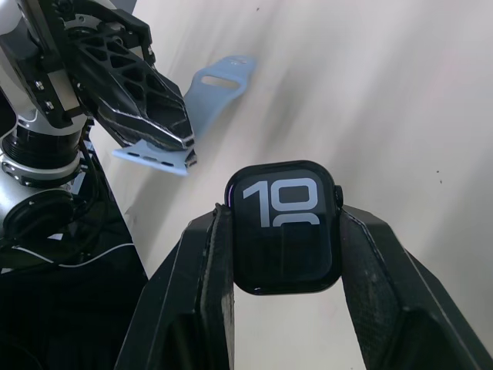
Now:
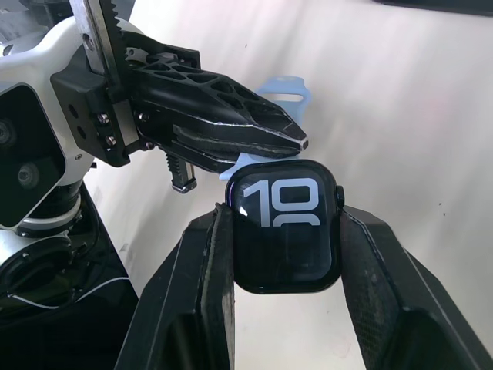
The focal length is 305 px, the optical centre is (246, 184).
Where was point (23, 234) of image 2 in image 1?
[27, 183]
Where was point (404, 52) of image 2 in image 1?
[402, 18]
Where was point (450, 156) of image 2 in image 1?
[432, 125]
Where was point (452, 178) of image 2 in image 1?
[431, 146]
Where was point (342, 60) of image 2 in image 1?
[341, 27]
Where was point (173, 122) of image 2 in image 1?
moved
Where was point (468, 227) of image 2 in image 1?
[440, 194]
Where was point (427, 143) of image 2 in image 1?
[411, 112]
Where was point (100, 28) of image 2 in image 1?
moved
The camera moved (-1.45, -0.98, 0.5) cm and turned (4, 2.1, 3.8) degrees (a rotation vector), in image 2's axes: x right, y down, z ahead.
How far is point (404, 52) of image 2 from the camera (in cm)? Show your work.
Match in image 1: (402, 18)
Lens distortion: small
With the camera's turn undone = (402, 18) rotated by (-4, -2.1, -3.8) degrees = (373, 38)
Disparity in x = 373 - 404 = -31 px
Pixels from centre = 373 - 246 = 127 px
Depth = (focal length · move right - pixels from centre · move ahead) / disparity = (305 · (-1.45) - 127 · 0.5) / (-31) = (-442.25 - 63.5) / (-31) = -505.75 / (-31) = 16.3 cm
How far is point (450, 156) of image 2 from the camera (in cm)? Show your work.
Match in image 1: (432, 125)
Lens distortion: small
With the camera's turn undone = (432, 125) rotated by (-4, -2.1, -3.8) degrees = (411, 136)
Disparity in x = 411 - 450 = -39 px
Pixels from centre = 411 - 246 = 165 px
Depth = (focal length · move right - pixels from centre · move ahead) / disparity = (305 · (-1.45) - 165 · 0.5) / (-39) = (-442.25 - 82.5) / (-39) = -524.75 / (-39) = 13.5 cm
